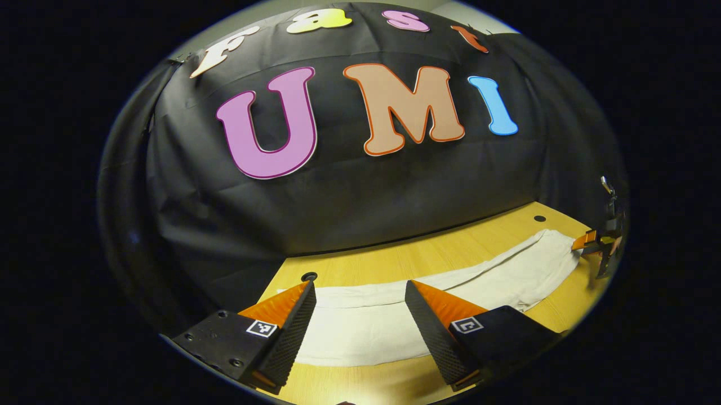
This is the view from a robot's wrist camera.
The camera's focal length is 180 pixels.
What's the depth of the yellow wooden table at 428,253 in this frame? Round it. 50cm
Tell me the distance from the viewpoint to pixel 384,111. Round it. 38cm
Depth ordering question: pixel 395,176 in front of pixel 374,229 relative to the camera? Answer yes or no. yes
